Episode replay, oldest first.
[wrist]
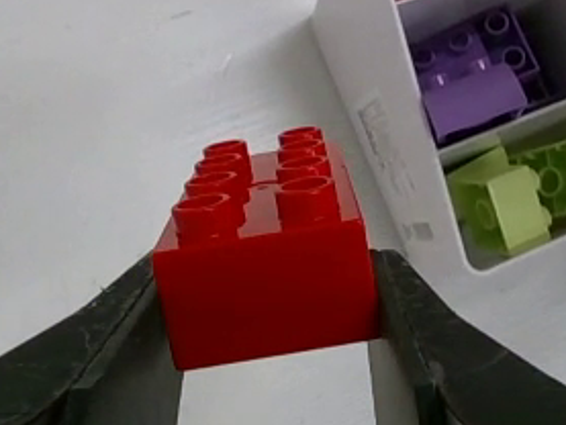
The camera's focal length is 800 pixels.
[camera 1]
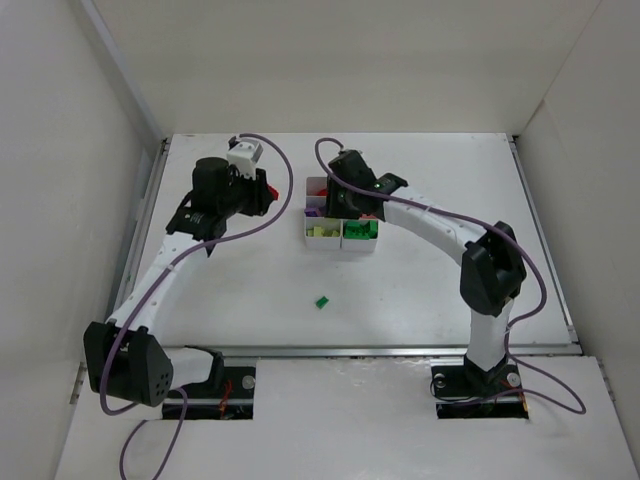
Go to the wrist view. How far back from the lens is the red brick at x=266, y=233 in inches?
4.8 inches
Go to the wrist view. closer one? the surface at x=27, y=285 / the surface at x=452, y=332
the surface at x=452, y=332
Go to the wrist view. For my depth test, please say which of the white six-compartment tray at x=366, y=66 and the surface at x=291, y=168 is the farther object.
the white six-compartment tray at x=366, y=66
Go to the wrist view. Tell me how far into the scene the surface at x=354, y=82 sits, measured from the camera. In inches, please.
13.5 inches
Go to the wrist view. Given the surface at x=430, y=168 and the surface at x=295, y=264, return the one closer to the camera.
the surface at x=295, y=264
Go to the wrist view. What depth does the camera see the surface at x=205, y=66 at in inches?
14.6 inches
